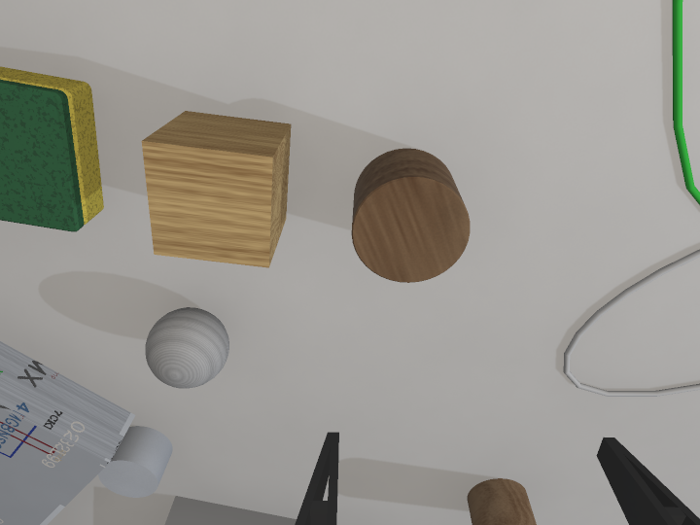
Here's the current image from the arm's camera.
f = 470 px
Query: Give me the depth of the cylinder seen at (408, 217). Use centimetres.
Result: 17.9 centimetres.
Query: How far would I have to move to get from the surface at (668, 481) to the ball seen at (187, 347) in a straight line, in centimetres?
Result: 31.4 centimetres.
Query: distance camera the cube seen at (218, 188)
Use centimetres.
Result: 16.7 centimetres.
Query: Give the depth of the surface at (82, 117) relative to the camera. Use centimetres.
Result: 18.8 centimetres.
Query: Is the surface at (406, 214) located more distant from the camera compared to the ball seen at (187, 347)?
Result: Nope.
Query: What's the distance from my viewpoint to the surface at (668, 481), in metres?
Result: 0.308 metres.
